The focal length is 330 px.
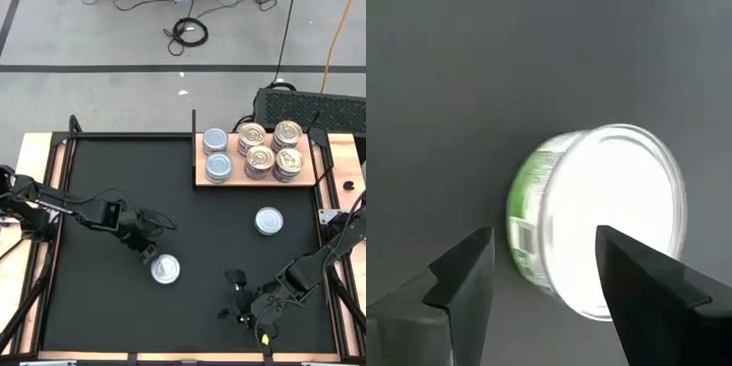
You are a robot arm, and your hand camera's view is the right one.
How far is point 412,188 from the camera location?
0.125m

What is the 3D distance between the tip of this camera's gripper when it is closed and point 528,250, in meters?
0.027

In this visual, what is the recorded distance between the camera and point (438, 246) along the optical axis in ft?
0.432

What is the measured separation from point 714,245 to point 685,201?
52mm

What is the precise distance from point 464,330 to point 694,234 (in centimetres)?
20.6

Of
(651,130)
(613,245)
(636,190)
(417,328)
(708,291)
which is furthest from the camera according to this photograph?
(651,130)

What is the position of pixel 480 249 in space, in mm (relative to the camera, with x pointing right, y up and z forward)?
(-18, -17, 83)

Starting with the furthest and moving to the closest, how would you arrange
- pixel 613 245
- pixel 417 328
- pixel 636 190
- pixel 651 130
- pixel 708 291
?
pixel 651 130
pixel 636 190
pixel 613 245
pixel 708 291
pixel 417 328

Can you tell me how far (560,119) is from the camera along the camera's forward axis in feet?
0.547

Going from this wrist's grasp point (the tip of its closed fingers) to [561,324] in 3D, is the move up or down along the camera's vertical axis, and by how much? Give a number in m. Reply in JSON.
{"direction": "down", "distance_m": 0.053}

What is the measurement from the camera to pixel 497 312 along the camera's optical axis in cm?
14.9

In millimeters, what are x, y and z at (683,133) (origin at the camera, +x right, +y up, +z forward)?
(87, 32, 227)

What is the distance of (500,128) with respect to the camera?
0.483ft

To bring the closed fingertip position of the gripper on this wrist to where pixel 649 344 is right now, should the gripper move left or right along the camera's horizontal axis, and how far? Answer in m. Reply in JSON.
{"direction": "right", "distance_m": 0.024}

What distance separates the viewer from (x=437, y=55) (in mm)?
129

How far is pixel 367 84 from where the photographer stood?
11.4 cm

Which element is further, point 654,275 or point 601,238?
point 601,238

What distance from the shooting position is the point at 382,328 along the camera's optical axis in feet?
0.110

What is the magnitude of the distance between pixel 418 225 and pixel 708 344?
0.106m

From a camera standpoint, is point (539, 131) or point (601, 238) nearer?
point (601, 238)

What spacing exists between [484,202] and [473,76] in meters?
0.055

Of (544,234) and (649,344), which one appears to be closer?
(649,344)

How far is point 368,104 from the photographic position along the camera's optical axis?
0.375ft

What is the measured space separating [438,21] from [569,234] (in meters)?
0.100

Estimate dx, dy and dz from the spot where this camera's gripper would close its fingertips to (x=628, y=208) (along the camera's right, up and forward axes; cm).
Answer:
(3.7, 0.9, 3.8)

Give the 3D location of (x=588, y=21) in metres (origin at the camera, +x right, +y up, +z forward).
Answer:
(0.020, 0.084, 0.176)

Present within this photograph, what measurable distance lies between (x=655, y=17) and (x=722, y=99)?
3.39 inches
